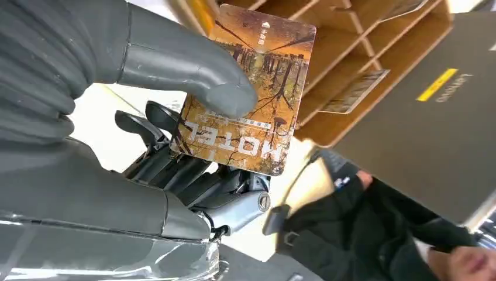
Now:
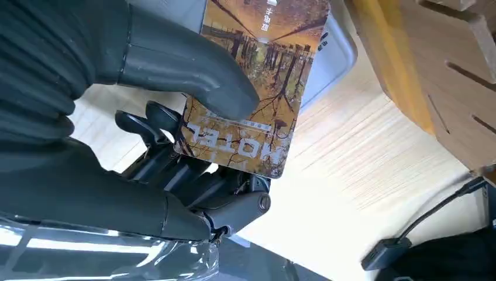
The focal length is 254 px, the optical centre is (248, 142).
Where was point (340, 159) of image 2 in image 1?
hidden
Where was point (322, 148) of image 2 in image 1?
hidden
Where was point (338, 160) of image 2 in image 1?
hidden
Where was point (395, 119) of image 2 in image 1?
hidden
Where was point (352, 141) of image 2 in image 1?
hidden
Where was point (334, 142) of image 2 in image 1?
hidden
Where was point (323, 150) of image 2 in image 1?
hidden
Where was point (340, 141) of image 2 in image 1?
hidden
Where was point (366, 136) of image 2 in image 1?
hidden
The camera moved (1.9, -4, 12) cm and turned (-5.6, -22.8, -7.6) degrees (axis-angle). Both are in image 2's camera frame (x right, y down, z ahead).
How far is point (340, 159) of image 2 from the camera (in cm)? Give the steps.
Match in image 1: hidden, so can't triangulate
Estimated depth ≈ 26.1 cm
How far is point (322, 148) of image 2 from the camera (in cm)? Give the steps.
Match in image 1: hidden, so can't triangulate
Estimated depth ≈ 25.1 cm
